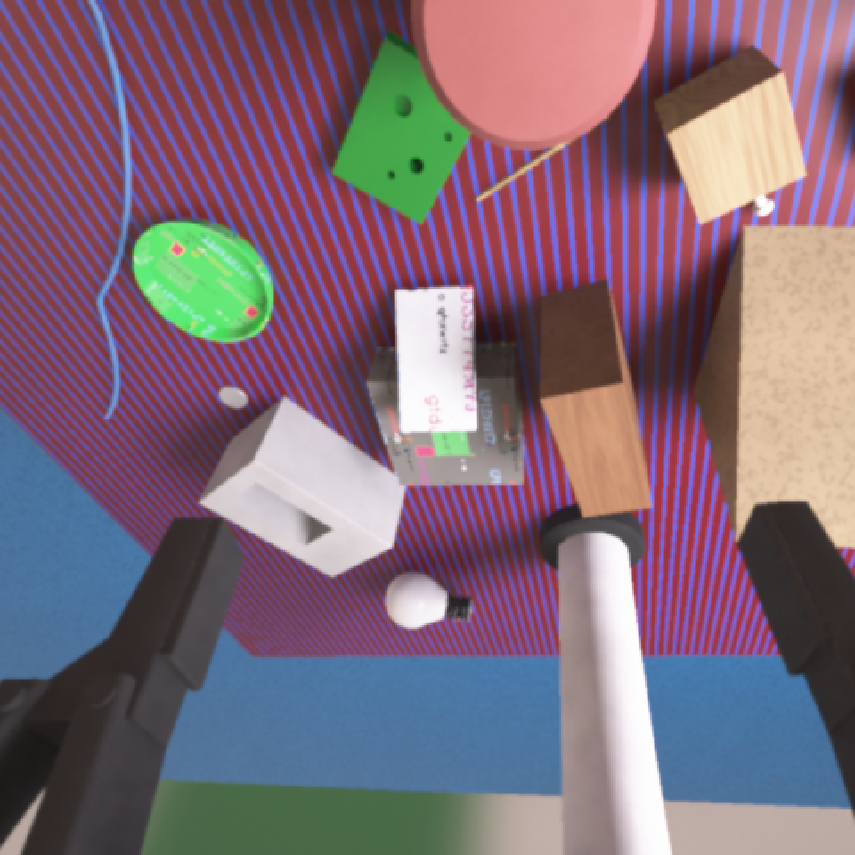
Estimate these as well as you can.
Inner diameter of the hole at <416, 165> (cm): 0.8 centimetres
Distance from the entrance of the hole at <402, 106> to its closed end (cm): 0.4 centimetres
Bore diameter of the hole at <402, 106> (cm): 0.9 centimetres
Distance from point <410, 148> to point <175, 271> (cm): 17.4 centimetres
